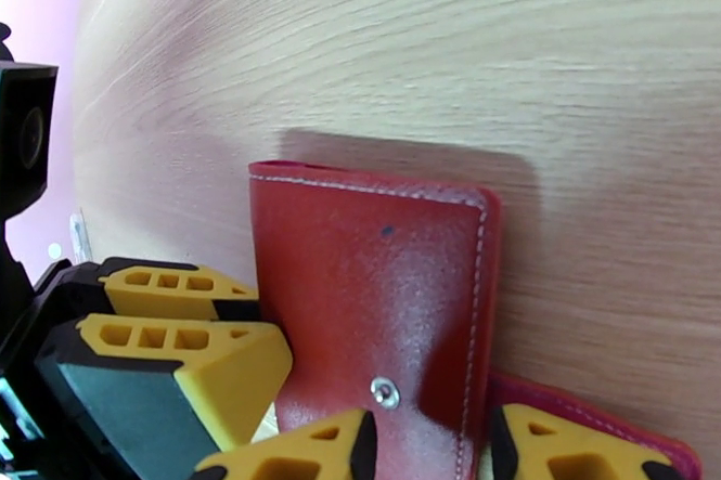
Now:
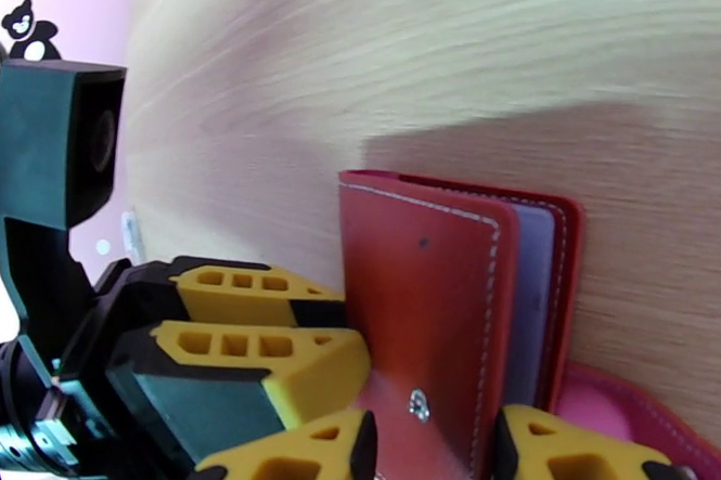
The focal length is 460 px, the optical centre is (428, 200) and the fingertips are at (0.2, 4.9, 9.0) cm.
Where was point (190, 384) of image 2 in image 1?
[108, 375]
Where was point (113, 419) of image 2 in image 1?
[39, 417]
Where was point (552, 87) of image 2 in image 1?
[447, 66]
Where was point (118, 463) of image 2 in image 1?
[51, 459]
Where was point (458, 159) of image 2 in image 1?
[355, 148]
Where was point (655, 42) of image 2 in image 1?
[556, 12]
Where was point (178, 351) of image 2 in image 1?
[98, 343]
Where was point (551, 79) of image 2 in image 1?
[446, 58]
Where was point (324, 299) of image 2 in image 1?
[248, 299]
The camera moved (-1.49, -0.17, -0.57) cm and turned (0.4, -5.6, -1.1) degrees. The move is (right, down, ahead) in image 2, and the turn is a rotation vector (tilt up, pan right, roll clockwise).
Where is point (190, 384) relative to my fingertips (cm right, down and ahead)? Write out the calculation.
In image 1: (108, 375)
Lens distortion: too large to triangulate
Depth by eye ~ 9.3 cm
Right of the camera ~ -5.8 cm
Down from the camera ~ 4.5 cm
Offset = (right, down, depth) - fingertips = (-5.8, 4.5, 9.3) - (0.2, 4.9, 9.0) = (-6.0, -0.4, 0.3) cm
Between the fingers? no
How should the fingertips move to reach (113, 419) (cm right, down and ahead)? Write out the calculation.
In image 1: (39, 417)
Lens distortion: too large to triangulate
Depth by eye ~ 9.1 cm
Right of the camera ~ -8.8 cm
Down from the camera ~ 6.2 cm
Offset = (right, down, depth) - fingertips = (-8.8, 6.2, 9.1) - (0.2, 4.9, 9.0) = (-9.0, 1.3, 0.1) cm
Between the fingers? no
